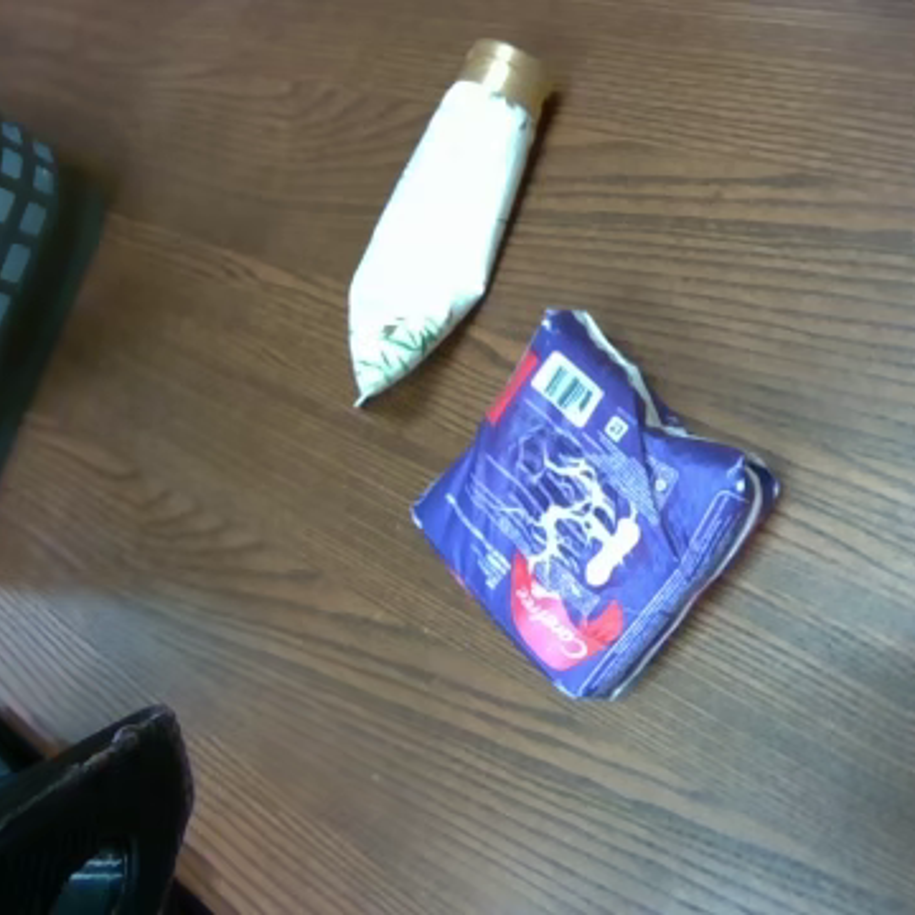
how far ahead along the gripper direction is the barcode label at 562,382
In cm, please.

27 cm

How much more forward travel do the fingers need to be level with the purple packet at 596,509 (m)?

0.23 m

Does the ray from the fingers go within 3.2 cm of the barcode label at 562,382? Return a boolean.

false

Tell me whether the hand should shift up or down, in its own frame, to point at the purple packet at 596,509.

down

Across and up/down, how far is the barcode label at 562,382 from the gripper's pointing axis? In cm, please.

left 1 cm, down 5 cm

